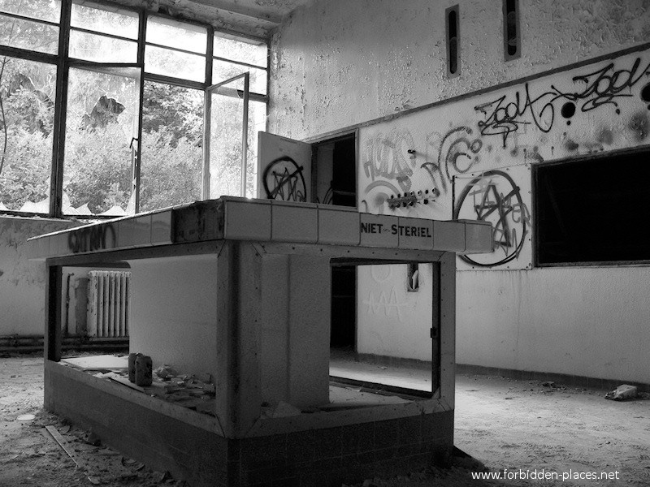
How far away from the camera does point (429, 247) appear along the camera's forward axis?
2.47 metres

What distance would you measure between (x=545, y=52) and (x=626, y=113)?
0.96m

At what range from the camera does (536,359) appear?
17.8 feet

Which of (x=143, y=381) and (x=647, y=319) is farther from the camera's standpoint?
(x=647, y=319)

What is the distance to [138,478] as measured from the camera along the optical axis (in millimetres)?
2432

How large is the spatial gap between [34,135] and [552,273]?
19.7 ft

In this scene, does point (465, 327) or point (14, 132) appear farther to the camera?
point (14, 132)

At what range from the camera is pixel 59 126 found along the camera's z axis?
745 cm

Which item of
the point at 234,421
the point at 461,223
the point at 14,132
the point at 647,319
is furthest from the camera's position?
the point at 14,132

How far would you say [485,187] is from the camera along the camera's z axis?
234 inches

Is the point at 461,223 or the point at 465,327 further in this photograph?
the point at 465,327

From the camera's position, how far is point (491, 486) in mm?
2391

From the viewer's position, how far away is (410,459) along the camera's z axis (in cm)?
247

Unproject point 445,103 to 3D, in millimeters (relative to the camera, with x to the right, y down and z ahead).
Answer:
(1243, -1444, 6352)

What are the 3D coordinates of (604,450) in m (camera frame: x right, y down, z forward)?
(1.43, 1.06, 3.15)

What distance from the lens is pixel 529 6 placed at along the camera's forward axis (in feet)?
18.4

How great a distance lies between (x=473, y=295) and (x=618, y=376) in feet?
5.01

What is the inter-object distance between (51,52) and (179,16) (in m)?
1.78

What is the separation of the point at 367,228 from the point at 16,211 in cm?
631

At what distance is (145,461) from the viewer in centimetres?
259

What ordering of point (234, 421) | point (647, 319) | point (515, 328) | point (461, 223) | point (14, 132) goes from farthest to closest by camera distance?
1. point (14, 132)
2. point (515, 328)
3. point (647, 319)
4. point (461, 223)
5. point (234, 421)

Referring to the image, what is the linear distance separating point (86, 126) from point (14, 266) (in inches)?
75.0

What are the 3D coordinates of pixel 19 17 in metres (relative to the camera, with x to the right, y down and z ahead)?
(-3.60, -2.67, 7.27)
